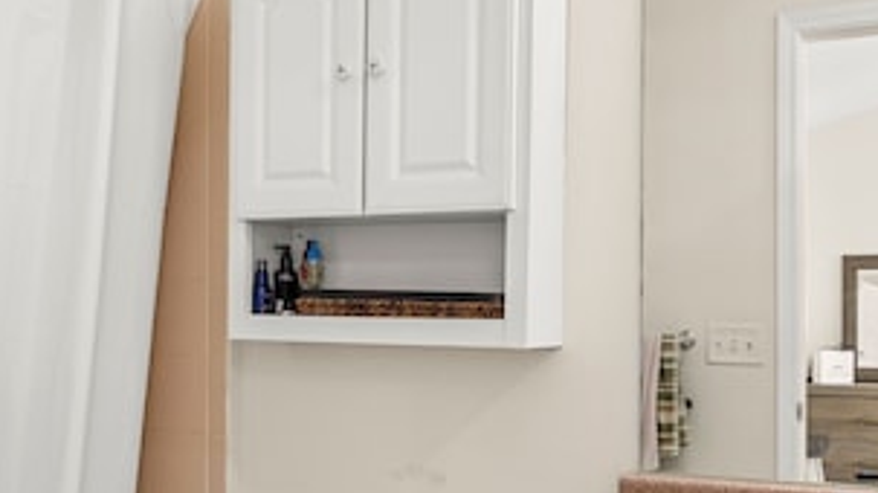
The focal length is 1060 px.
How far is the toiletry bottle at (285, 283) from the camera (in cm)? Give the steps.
Opposite edges: (285, 243), (287, 312)
True span ≈ 12.8 cm
Span in pixels = √((287 − 285)² + (312 − 243)²) = 69 px
Distance = focal length × true span / span in pixels = 1060 × 12.8 / 69 = 196.6 cm
